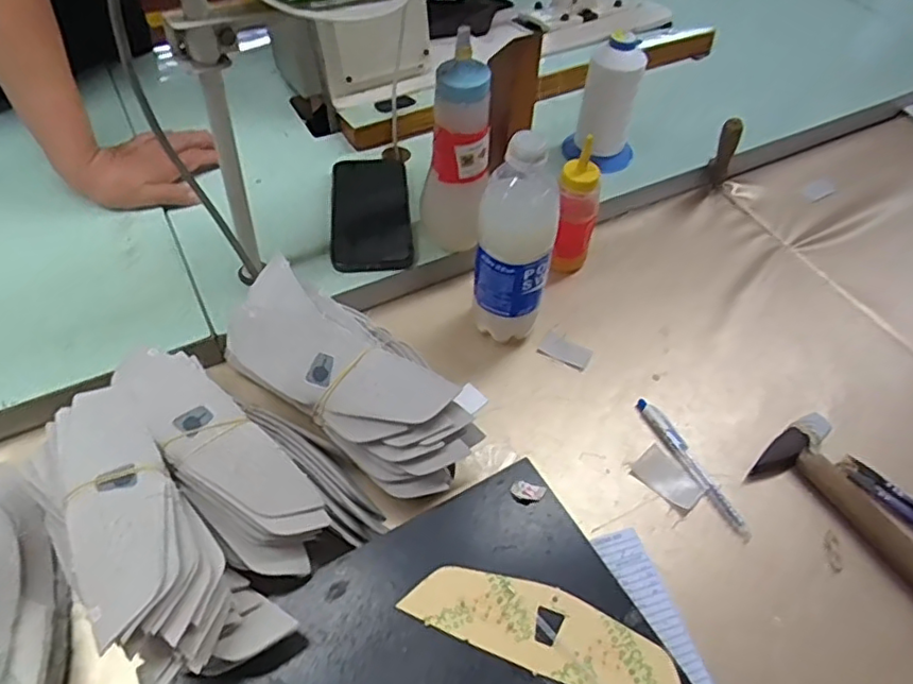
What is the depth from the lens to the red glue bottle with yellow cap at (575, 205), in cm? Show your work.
Edge pixels: (586, 137), (574, 272)
Actual size across the view ≈ 13.4 cm
Apparent size = sqrt((586 - 574)^2 + (272 - 137)^2) = 136 px
Focal length ≈ 640 px
Distance = focal length * actual size / apparent size = 640 * 13.4 / 136 = 63.1 cm
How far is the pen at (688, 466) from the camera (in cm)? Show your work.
Edge pixels: (639, 398), (747, 539)
Actual size across the view ≈ 14.8 cm
Apparent size = sqrt((747 - 639)^2 + (539 - 398)^2) = 178 px
Distance = focal length * actual size / apparent size = 640 * 14.8 / 178 = 53.2 cm
